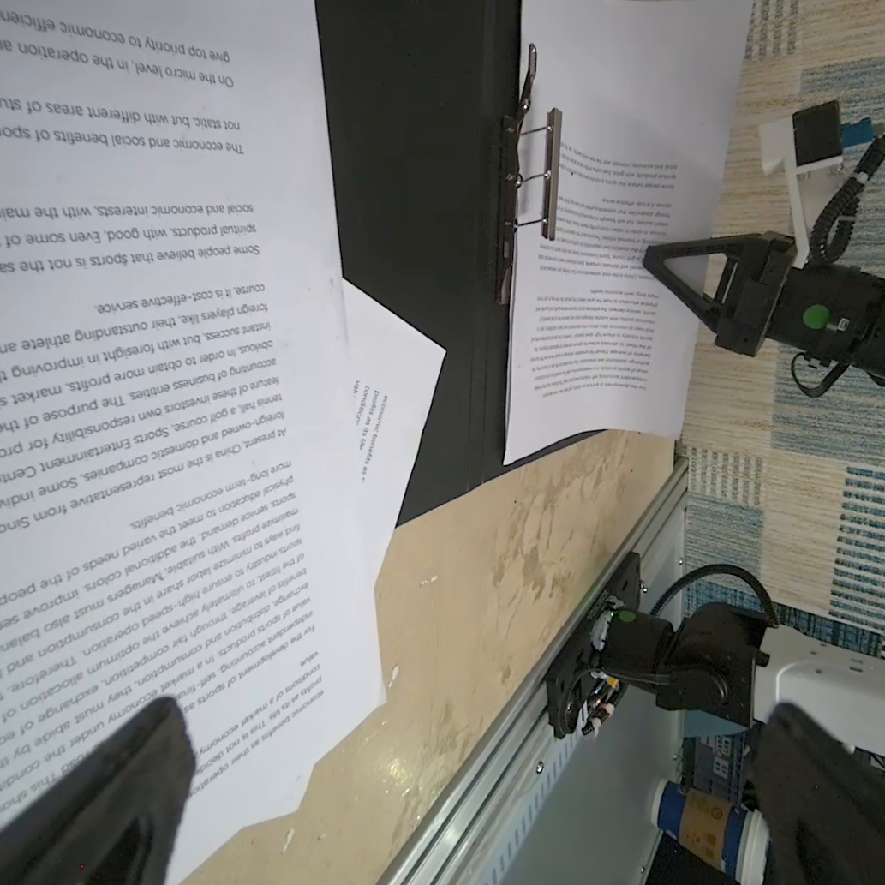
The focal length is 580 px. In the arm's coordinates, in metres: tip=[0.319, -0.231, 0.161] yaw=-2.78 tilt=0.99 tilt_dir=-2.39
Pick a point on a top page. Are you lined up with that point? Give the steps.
Top page: pixel (4, 266)
Going straight down, the gripper lands at: (91, 542)
Error right in the image ≈ -0.015 m
Error up in the image ≈ 0.076 m
Image right, in the arm's axes = (cos(yaw), sin(yaw)) = (cos(-2.78), sin(-2.78)) = (-0.935, -0.354)
Image up, in the arm's axes = (-sin(yaw), cos(yaw)) = (0.354, -0.935)
Move = error right × image right + error up × image up = -0.015 × (-0.935, -0.354) + 0.076 × (0.354, -0.935) = (0.041, -0.066) m
New position = tip + move = (0.319, -0.231) + (0.041, -0.066) = (0.360, -0.297) m
Distance to move = √(0.041² + (-0.066)²) = 0.078 m
Lined up (within 0.02 m)? 0.078 ≥ 0.02, so no
